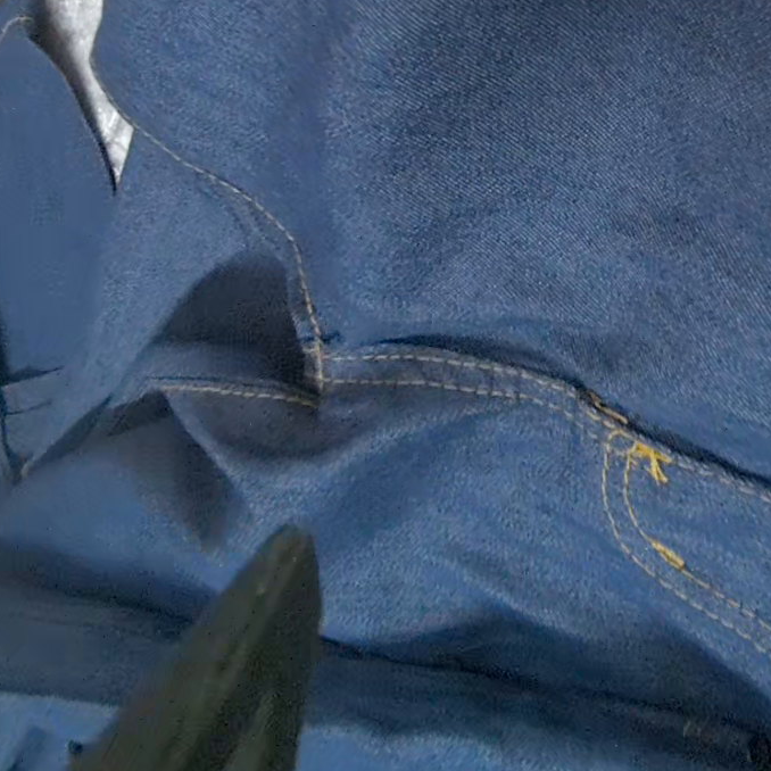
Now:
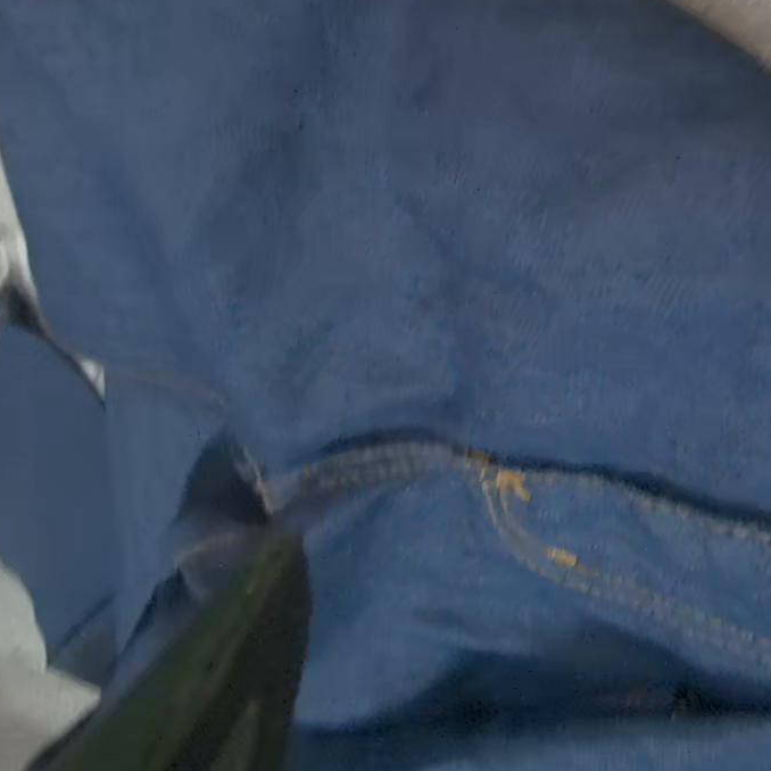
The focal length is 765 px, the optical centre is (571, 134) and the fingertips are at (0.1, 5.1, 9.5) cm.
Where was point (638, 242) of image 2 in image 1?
out of view
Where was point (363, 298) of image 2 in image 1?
[543, 190]
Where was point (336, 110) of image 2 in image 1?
out of view
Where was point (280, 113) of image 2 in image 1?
out of view
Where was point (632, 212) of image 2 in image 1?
out of view
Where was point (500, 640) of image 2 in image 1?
[542, 608]
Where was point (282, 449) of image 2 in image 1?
[373, 324]
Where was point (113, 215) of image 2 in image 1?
out of view
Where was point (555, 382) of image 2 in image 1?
out of view
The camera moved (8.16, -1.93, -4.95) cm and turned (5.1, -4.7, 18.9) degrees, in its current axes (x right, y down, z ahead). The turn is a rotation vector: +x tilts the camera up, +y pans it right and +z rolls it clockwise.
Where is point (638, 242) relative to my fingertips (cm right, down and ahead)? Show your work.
Match in image 1: out of view, so can't triangulate
Depth by eye ≈ 17.9 cm
Right of the camera = (x - centre x) * depth / focal length = (638 - 571) * 17.9 / 765 = 1.6 cm
Down from the camera = (y - centre y) * depth / focal length = (242 - 134) * 17.9 / 765 = 2.5 cm
Offset = (right, down, depth) - fingertips = (1.6, 2.5, 17.9) - (0.1, 5.1, 9.5) = (1.5, -2.6, 8.4) cm
Would closing now pinch that exact spot? no
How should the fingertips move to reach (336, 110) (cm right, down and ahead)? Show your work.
Match in image 1: out of view, so can't triangulate
Depth by eye ≈ 20.5 cm
Right of the camera = (x - centre x) * depth / focal length = (336 - 571) * 20.5 / 765 = -6.3 cm
Down from the camera = (y - centre y) * depth / focal length = (110 - 134) * 20.5 / 765 = -0.6 cm
Offset = (right, down, depth) - fingertips = (-6.3, -0.6, 20.5) - (0.1, 5.1, 9.5) = (-6.4, -5.7, 11.0) cm
Would closing now pinch that exact spot? no
